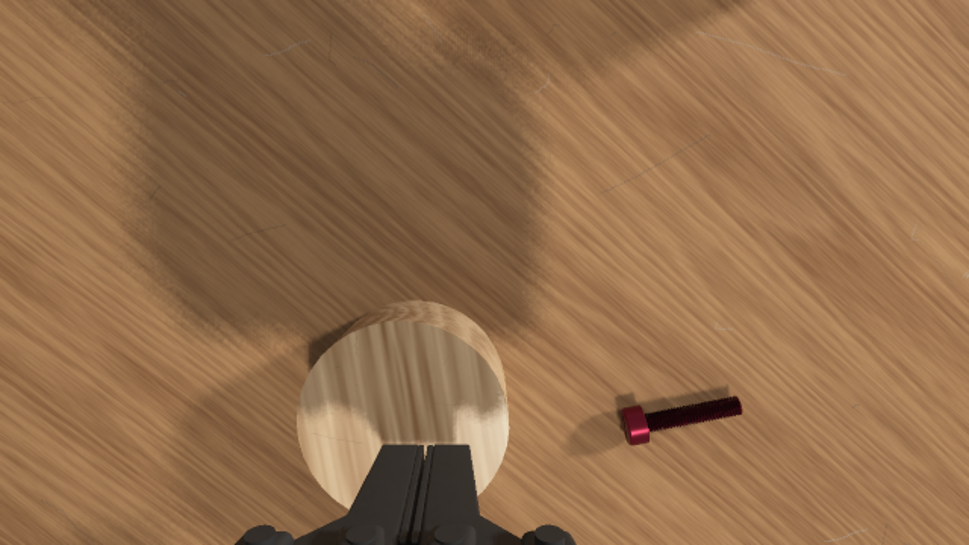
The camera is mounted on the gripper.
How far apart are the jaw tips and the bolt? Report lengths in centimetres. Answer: Approx. 8.5 cm
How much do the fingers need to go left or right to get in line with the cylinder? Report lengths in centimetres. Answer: Left by 0.8 cm
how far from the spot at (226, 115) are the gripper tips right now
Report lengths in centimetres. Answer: Approx. 12.1 cm
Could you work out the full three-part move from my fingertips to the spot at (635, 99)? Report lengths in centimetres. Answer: Right by 5.7 cm, up by 8.9 cm and forward by 5.9 cm
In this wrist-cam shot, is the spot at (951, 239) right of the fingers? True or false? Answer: True
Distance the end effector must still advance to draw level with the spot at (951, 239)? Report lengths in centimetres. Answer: Approx. 5.6 cm
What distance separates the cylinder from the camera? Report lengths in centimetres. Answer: Approx. 15.2 cm
